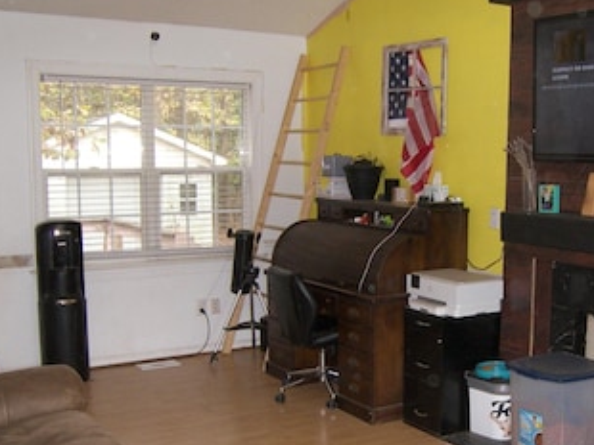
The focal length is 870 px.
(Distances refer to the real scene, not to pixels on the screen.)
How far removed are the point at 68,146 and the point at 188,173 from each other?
849 millimetres

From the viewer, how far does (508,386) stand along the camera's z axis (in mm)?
4295

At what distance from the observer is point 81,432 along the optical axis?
334cm

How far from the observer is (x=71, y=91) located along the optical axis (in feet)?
20.1

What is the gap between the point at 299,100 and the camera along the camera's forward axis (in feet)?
21.7

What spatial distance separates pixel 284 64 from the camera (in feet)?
22.0

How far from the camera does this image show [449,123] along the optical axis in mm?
5155

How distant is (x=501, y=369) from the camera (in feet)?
14.5

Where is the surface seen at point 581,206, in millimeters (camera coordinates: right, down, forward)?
(1397, -84, 4132)

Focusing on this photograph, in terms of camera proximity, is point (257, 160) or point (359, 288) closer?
point (359, 288)

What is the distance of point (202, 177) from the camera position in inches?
258

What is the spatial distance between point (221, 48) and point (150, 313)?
1.97 m

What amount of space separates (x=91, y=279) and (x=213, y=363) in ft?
3.33

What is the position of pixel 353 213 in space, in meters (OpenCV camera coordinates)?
(0.38, -0.06, 5.72)

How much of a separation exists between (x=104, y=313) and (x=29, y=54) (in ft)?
5.79

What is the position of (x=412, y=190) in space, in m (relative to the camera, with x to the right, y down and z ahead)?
(0.72, -0.20, 5.36)

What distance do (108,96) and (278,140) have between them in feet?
4.03

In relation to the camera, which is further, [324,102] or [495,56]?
[324,102]

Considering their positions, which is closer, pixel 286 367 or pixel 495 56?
pixel 495 56

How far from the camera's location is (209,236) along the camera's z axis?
662 cm

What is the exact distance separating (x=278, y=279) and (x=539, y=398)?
6.10 ft
